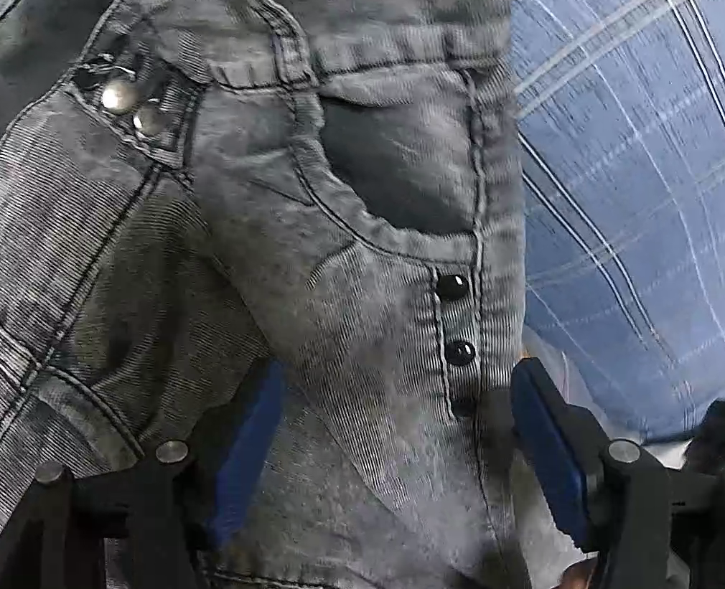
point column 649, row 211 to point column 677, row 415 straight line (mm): 462
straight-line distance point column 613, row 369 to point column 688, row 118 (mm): 335
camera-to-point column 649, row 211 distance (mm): 311
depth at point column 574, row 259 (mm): 360
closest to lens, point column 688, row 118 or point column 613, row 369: point column 688, row 118
